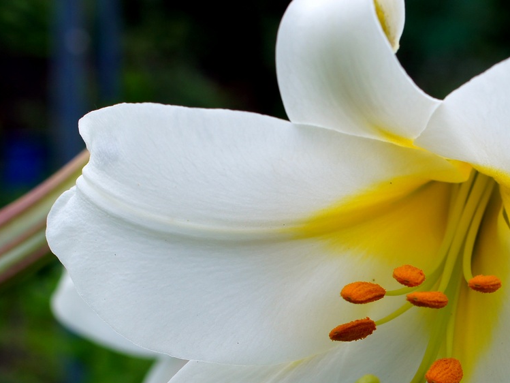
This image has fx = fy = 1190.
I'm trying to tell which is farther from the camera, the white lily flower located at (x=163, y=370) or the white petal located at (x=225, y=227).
The white lily flower.

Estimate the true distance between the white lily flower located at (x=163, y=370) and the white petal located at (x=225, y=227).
Roughly 4.3 in.

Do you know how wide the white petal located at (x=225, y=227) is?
Roughly 2.2 in.

